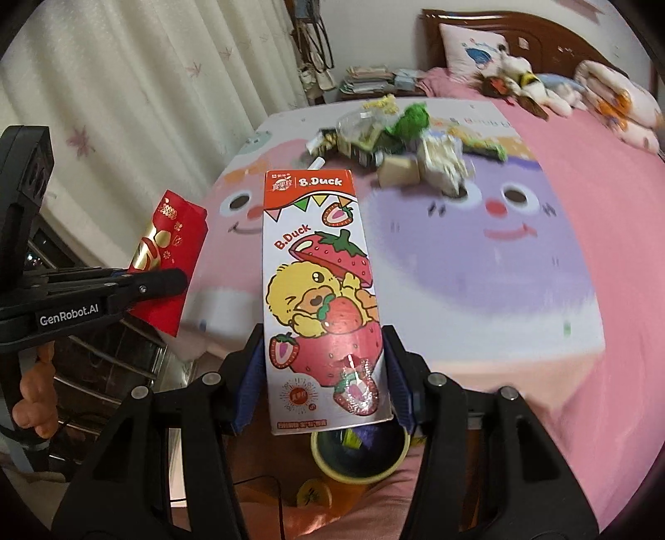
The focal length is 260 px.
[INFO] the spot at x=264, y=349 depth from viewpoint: 4.2 inches
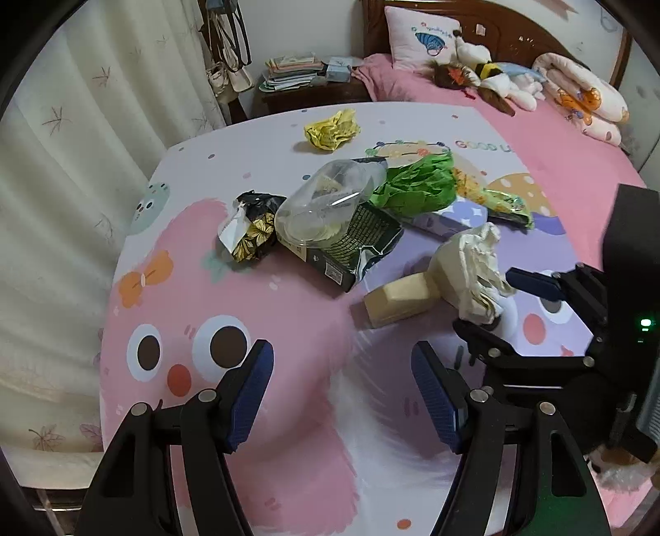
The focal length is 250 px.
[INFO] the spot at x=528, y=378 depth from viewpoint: 4.1 inches
